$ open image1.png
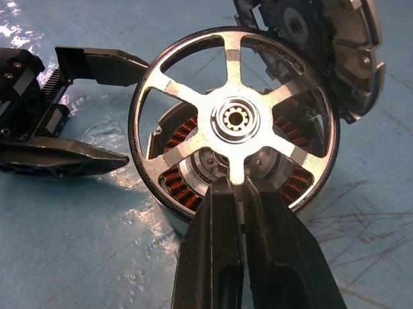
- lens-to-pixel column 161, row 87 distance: 9.6 centimetres
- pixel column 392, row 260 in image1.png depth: 13.3 centimetres
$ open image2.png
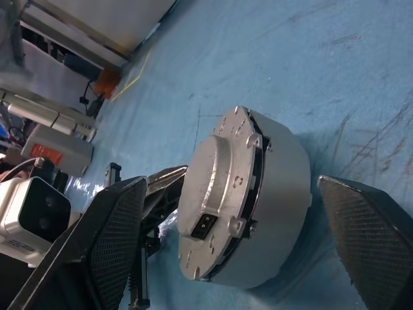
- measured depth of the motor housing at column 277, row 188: 9.9 centimetres
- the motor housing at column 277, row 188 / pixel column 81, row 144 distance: 81.6 centimetres
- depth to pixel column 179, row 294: 19.4 centimetres
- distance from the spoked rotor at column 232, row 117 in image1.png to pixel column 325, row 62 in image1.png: 4.1 centimetres
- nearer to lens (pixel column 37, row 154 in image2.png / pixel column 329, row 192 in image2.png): Pixel column 329, row 192 in image2.png
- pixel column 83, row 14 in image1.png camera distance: 34.7 centimetres
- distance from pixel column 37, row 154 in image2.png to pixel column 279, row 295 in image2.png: 79.6 centimetres
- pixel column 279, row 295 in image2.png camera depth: 12.9 centimetres
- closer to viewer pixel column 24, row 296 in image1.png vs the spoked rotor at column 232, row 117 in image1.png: The spoked rotor at column 232, row 117 in image1.png
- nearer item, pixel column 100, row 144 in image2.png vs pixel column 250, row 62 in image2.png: Pixel column 250, row 62 in image2.png
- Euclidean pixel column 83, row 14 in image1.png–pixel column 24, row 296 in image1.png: 34.1 centimetres
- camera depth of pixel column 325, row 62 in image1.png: 9.9 centimetres
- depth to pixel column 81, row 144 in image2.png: 80.0 centimetres
